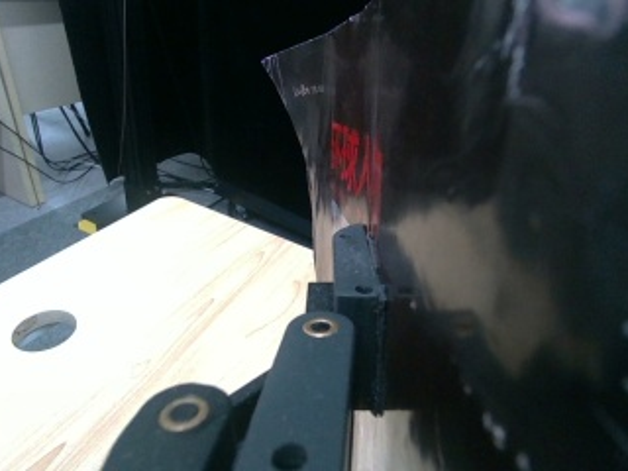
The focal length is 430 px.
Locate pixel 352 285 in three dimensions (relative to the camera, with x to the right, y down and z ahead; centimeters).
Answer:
(0.8, 1.0, 8.7)

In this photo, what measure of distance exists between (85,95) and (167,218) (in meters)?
0.96

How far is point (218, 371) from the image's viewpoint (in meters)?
0.38

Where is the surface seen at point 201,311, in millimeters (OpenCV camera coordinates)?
(-113, 76, 431)

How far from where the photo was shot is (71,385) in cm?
34.8

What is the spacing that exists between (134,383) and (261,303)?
0.466 feet

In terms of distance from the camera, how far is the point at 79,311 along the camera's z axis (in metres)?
0.41

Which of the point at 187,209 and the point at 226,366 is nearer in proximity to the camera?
the point at 226,366

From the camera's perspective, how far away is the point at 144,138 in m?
1.42

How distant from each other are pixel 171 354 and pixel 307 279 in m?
0.17

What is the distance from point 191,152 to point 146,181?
0.852ft

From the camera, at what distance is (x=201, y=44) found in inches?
56.07

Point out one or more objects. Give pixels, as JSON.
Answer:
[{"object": "glossy cover", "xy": [523, 244]}]

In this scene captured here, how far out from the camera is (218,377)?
0.37m

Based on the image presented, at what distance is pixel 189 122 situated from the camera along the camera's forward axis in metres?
1.61

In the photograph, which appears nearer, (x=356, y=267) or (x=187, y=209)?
(x=356, y=267)

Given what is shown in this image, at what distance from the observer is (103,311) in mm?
417

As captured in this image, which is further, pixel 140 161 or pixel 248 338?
pixel 140 161
